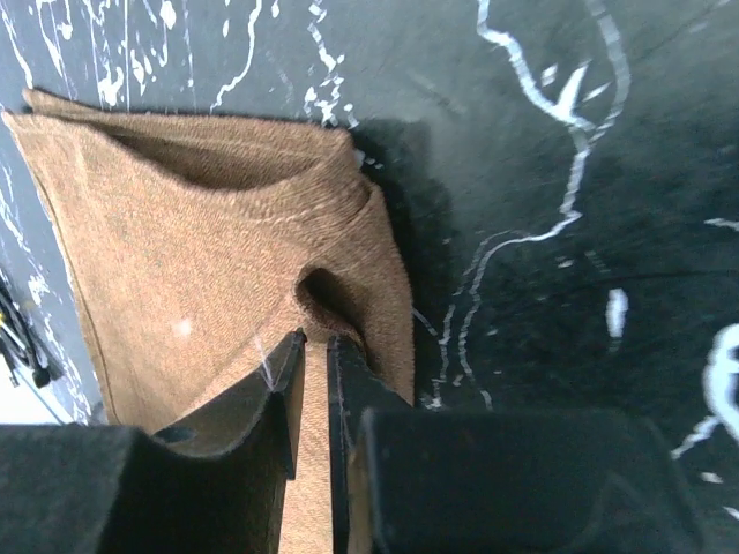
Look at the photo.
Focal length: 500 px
Report the depth value at the point at (222, 366).
Close to 21.6 cm.
Give the depth of the point at (397, 261) relative to the camera.
12.7 cm or so.
Distance from camera to the point at (698, 311) minus distance to the point at (4, 453): what is it?
5.9 cm behind.
Which is the more distant of the point at (601, 77) and the point at (513, 316)?
The point at (513, 316), it's more distant.
Depth estimate for the point at (122, 522), please.
3.3 cm from the camera.
Let me check the distance from the point at (4, 453) to the point at (698, 311).
About 10.0 cm, straight-line.
